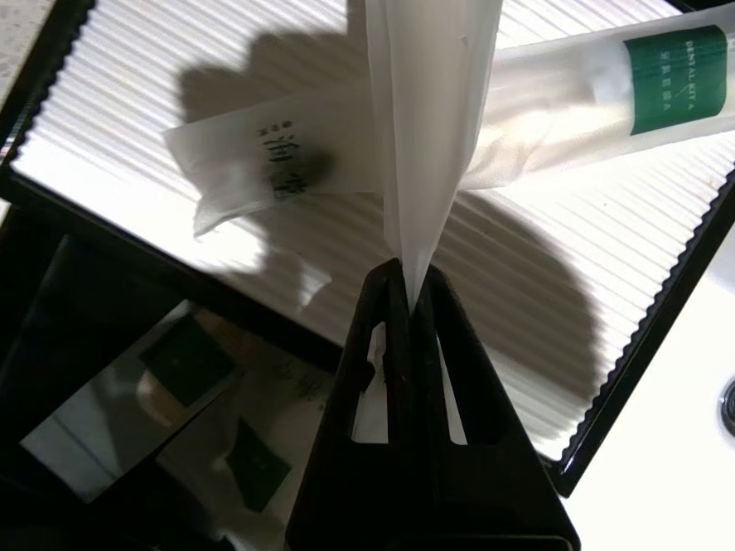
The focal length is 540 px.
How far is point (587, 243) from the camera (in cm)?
18.4
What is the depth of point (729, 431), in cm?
42.8
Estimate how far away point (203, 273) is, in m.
0.170
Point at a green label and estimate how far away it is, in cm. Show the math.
Position in the image: (679, 56)
Endpoints: (634, 86), (726, 71)
Size in pixels = sqrt((726 - 634)**2 + (86 - 71)**2) = 93 px
Actual size ~ 2.9 cm
Distance from the camera = focal length * actual size / size in pixels = 540 * 2.9 / 93 = 16.8 cm
